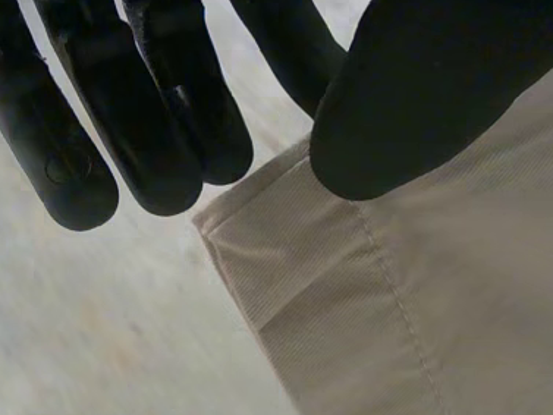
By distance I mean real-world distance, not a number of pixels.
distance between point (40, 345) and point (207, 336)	196mm
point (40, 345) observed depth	632mm
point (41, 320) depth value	645mm
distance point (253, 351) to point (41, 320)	252mm
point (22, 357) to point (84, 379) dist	83mm
